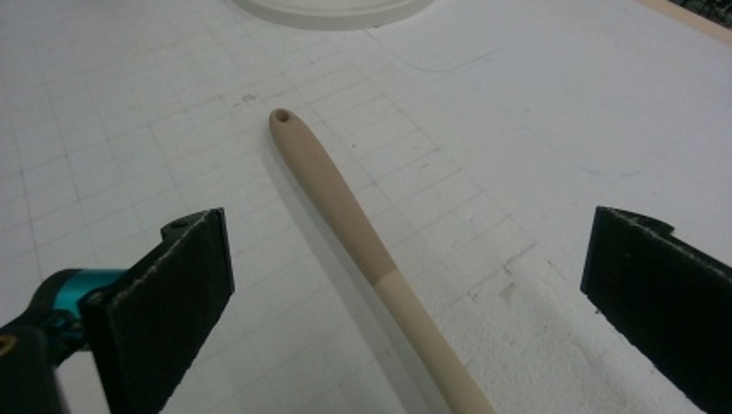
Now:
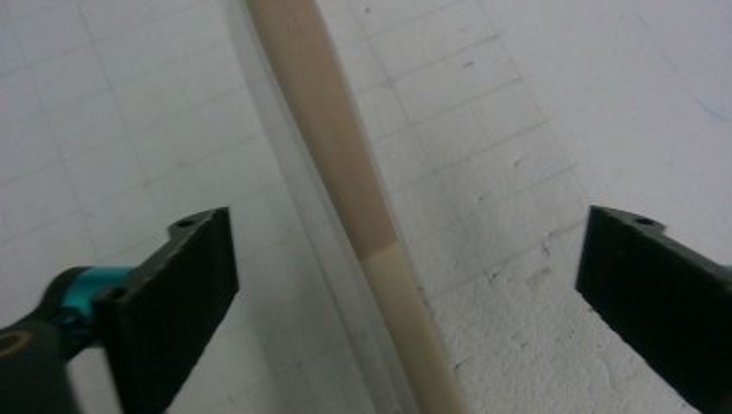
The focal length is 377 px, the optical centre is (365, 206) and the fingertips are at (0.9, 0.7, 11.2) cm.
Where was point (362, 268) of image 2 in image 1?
[376, 291]
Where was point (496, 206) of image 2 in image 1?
[464, 247]
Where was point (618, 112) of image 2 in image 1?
[530, 179]
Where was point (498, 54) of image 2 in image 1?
[442, 157]
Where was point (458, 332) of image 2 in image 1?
[459, 339]
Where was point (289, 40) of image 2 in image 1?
[308, 164]
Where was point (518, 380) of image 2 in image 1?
[515, 371]
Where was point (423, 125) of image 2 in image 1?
[403, 204]
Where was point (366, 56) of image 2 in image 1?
[357, 170]
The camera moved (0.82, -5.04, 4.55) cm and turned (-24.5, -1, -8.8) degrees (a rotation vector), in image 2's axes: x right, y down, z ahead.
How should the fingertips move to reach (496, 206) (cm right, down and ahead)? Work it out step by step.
Same point in image 1: (464, 247)
Lens distortion: small
Without the rotation = (464, 247) rotated by (24.5, 1, 8.8) degrees = (480, 98)
Parallax in y = 98 - 206 = -108 px
Pixels from centre = 98 - 206 = -108 px
Depth = (focal length · move down - pixels from centre · move ahead) / parallax = (377 · (-5.04) - (-108) · 4.55) / (-108) = (-1900.08 - (-491.4)) / (-108) = -1408.68 / (-108) = 13.0 cm
Right of the camera = (x - centre x) · depth / focal length = (496 - 365) · 13.0 / 377 = 4.5 cm
Down from the camera = (y - centre y) · depth / focal length = (206 - 206) · 13.0 / 377 = 0.0 cm
From the fingertips = (right, down, depth) - fingertips = (4.5, 0.0, 13.0) - (0.9, 0.7, 11.2) = (3.6, -0.7, 1.8) cm
If I closed now, would that point be between the fingertips? no
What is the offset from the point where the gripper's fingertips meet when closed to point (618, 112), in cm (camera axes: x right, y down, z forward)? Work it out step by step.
Same point in image 1: (530, 179)
Lens distortion: small
Without the rotation = (530, 179) rotated by (24.5, 1, 8.8) degrees = (574, 32)
Parallax in y = 32 - 112 = -80 px
Pixels from centre = 32 - 206 = -174 px
Depth = (focal length · move down - pixels from centre · move ahead) / parallax = (377 · (-5.04) - (-174) · 4.55) / (-80) = (-1900.08 - (-791.7)) / (-80) = -1108.38 / (-80) = 13.9 cm
Right of the camera ≈ 9.5 cm
Down from the camera ≈ -3.5 cm
From the fingertips = (right, down, depth) - fingertips = (9.5, -3.5, 13.9) - (0.9, 0.7, 11.2) = (8.6, -4.2, 2.7) cm
If I closed now, would that point be between the fingertips? no
